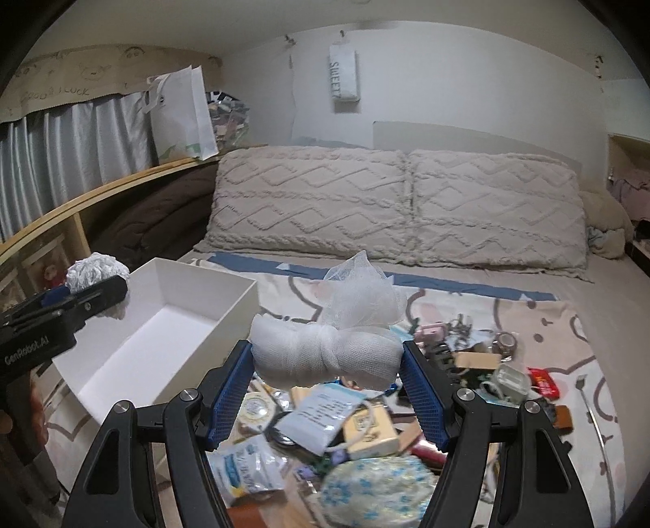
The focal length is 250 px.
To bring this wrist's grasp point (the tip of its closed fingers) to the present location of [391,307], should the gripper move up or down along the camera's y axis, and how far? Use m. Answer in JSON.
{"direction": "up", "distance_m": 0.024}

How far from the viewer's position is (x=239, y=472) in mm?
190

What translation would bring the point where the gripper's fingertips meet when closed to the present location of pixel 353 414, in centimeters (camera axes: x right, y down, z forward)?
(2.9, 11.8, 12.7)

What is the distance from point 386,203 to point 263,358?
2.206ft

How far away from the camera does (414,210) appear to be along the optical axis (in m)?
0.709

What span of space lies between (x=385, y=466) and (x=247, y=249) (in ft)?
2.257

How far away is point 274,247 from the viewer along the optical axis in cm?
72.7

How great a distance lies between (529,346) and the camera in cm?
33.6

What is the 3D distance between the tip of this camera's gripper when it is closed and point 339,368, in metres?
0.029

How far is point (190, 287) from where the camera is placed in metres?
0.437

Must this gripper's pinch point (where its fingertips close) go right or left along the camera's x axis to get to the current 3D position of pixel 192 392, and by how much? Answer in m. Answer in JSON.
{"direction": "left", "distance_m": 0.047}

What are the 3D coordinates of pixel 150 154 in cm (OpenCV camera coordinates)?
(-75.7, -53.3, 77.6)

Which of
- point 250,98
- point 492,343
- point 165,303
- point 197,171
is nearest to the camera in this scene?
point 492,343

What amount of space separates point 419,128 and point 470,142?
0.248 meters

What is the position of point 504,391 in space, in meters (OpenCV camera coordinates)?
(0.231, 0.145, 0.242)

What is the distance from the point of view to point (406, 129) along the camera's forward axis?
3.153ft

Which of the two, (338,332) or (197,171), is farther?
(197,171)

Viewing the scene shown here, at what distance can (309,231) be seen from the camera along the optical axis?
0.702m

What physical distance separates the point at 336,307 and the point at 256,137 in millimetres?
1390

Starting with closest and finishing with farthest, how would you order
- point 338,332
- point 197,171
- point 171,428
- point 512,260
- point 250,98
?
point 171,428
point 338,332
point 512,260
point 197,171
point 250,98

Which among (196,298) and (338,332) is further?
(196,298)

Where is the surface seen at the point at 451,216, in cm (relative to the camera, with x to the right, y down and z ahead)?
(36.0, -18.3, 64.9)

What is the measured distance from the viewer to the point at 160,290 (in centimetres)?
46.0

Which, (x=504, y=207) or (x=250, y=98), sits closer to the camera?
(x=504, y=207)

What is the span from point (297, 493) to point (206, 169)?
0.951m

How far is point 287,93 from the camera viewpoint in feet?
3.293

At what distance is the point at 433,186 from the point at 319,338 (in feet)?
2.404
